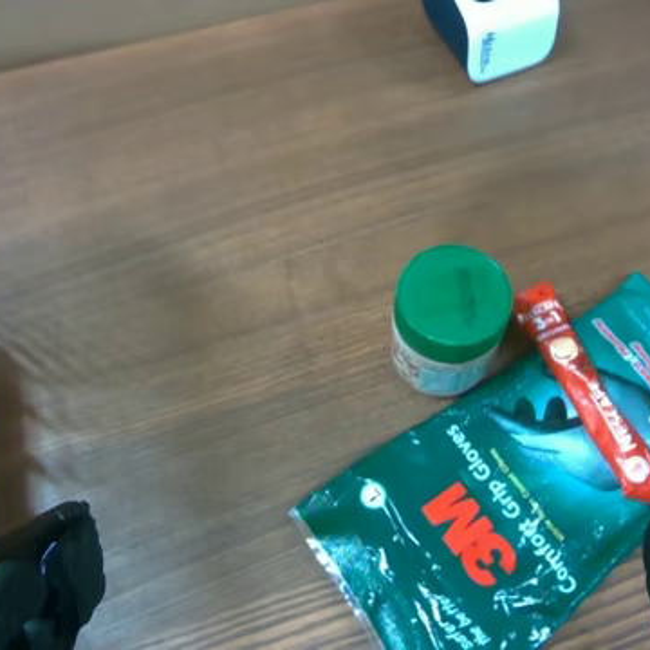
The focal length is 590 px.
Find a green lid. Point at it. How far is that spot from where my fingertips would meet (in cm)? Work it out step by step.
Where the fingertips would meet: at (376, 533), depth ≈ 9.5 cm
Green lid: at (455, 295), depth ≈ 32.6 cm
Forward = object depth − fingertip depth = 32.6 − 9.5 = 23.1 cm
Right of the fingertips ≈ 4.2 cm
Down from the fingertips ≈ -5.1 cm
Total distance = √(forward² + right² + down²) = √(23.1² + 4.2² + (-5.1)²) = 24.0 cm
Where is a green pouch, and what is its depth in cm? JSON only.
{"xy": [475, 524], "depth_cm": 33.5}
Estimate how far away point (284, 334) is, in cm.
40.8
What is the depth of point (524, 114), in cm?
50.3
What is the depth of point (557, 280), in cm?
42.8
